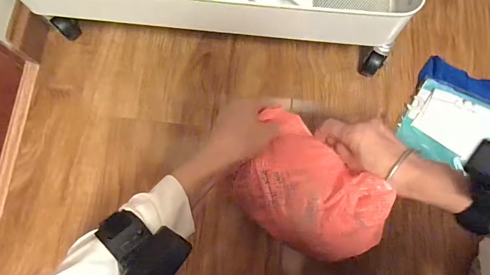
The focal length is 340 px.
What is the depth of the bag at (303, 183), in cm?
37.2
